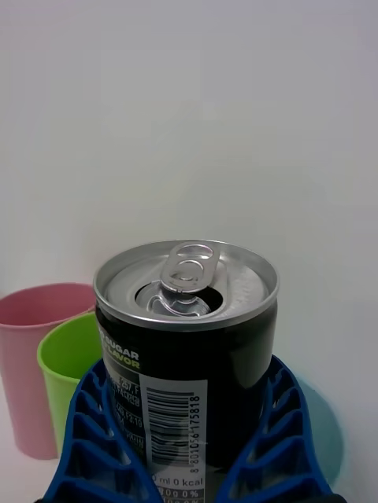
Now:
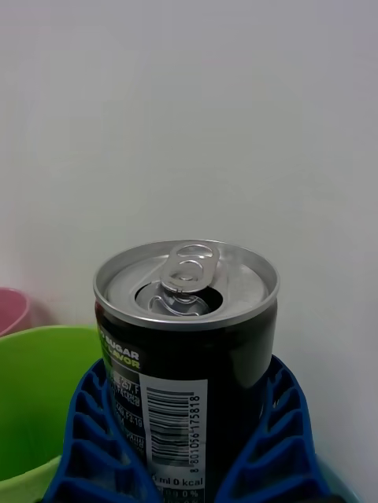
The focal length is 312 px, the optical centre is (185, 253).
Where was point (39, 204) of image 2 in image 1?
[116, 221]
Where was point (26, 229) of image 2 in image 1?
[102, 239]
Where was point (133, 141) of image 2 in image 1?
[190, 180]
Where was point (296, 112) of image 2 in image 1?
[294, 168]
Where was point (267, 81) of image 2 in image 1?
[277, 149]
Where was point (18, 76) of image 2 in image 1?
[111, 134]
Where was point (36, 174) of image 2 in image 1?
[116, 200]
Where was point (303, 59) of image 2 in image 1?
[298, 138]
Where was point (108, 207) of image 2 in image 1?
[169, 223]
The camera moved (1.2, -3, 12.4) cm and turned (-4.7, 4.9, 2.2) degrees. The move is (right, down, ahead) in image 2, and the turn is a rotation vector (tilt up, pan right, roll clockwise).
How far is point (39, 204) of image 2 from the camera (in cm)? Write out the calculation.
In image 1: (116, 221)
Lens distortion: small
With the camera's turn undone = (116, 221) rotated by (4.7, -4.9, -2.2) degrees = (85, 197)
Disparity in x = 85 - 39 = 46 px
Pixels from centre = 85 - 185 = -100 px
Depth = (focal length * move right - pixels from centre * move ahead) / disparity = (312 * 1.2 - (-100) * 12.4) / 46 = (374.4 - (-1240)) / 46 = 1614.4 / 46 = 35.1 cm
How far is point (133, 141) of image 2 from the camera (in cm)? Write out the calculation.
In image 1: (190, 180)
Lens distortion: small
With the camera's turn undone = (190, 180) rotated by (4.7, -4.9, -2.2) degrees = (160, 153)
Disparity in x = 160 - 133 = 27 px
Pixels from centre = 160 - 185 = -25 px
Depth = (focal length * move right - pixels from centre * move ahead) / disparity = (312 * 1.2 - (-25) * 12.4) / 27 = (374.4 - (-310)) / 27 = 684.4 / 27 = 25.3 cm
